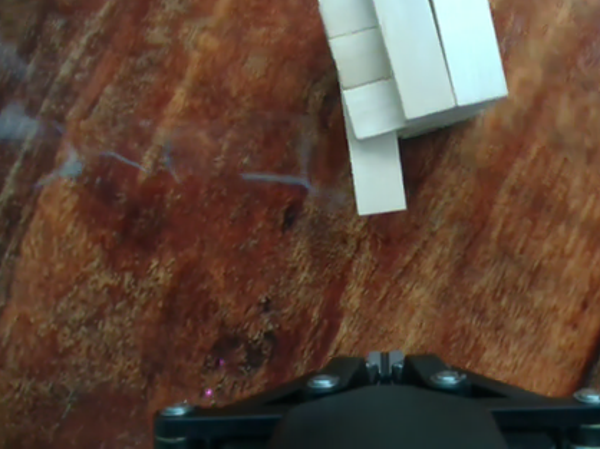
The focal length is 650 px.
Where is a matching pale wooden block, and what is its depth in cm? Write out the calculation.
Pixel: (345, 3)
Edges: (320, 13), (370, 0)
Apparent size = sqrt((370 - 320)^2 + (13 - 0)^2) = 52 px
Real size: about 2.5 cm
Depth = focal length * real size / apparent size = 650 * 2.5 / 52 = 31.2 cm
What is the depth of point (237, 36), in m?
0.396
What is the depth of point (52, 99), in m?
0.390
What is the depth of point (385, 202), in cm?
32.9
